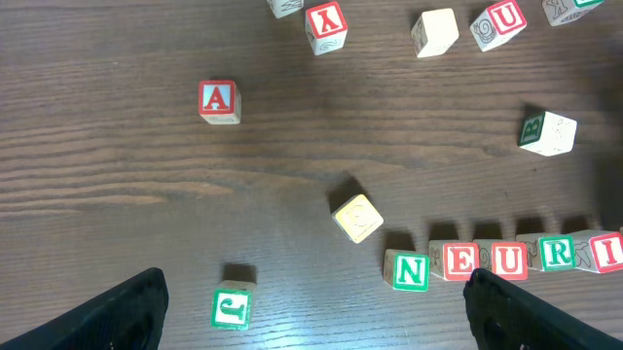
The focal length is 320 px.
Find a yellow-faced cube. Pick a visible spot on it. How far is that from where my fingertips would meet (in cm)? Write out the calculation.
Where the fingertips would meet: pixel (310, 287), depth: about 9.5 cm
Yellow-faced cube: pixel (357, 218), depth: about 26.0 cm
Ahead = object depth - fingertip depth = 26.0 - 9.5 = 16.5 cm
Right of the fingertips: about 3.7 cm
Down from the fingertips: about 0.2 cm
Total distance = sqrt(ahead^2 + right^2 + down^2) = sqrt(16.5^2 + 3.7^2 + 0.2^2) = 16.9 cm
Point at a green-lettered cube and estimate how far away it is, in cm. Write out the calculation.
Pixel: (405, 267)
Opposite edges: (383, 268), (429, 273)
Span in the image = sqrt((429 - 383)^2 + (273 - 268)^2) = 46 px
Physical span: about 3.7 cm
Distance = focal length * physical span / span in the image = 320 * 3.7 / 46 = 25.7 cm
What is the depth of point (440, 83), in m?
0.309
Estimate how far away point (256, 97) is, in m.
0.298
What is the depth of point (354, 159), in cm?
29.7
